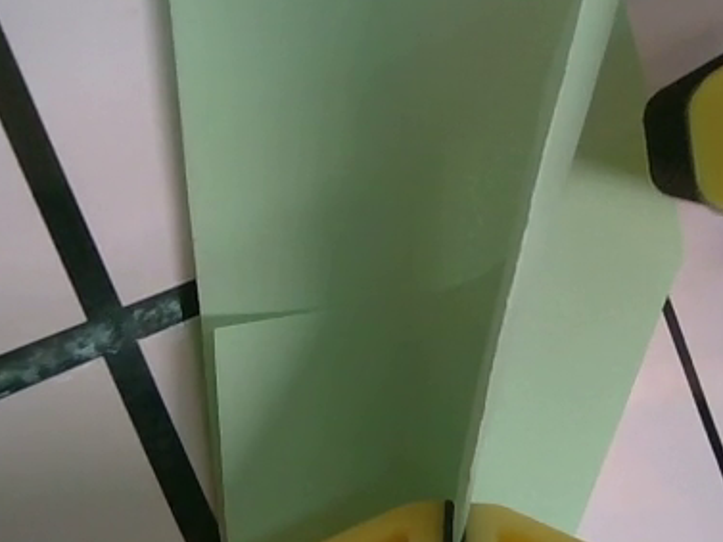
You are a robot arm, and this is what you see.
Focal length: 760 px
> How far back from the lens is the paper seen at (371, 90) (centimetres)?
10.9 cm.
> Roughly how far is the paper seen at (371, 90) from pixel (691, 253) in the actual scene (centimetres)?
Best guess: 8.5 cm.
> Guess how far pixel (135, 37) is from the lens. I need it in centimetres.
Its depth is about 9.2 cm.
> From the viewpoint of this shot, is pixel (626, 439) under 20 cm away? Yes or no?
Yes
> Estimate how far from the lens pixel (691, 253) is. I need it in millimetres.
I'd say 154 mm.
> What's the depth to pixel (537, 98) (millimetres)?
It's roughly 128 mm from the lens.
